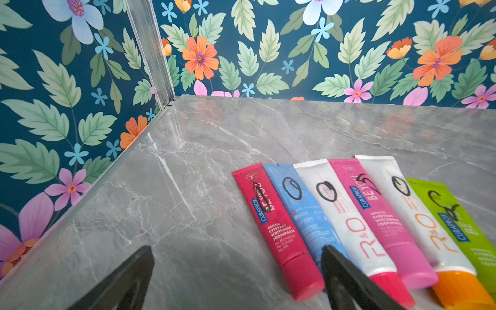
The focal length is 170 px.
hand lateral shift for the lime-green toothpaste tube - 227 mm to the right.
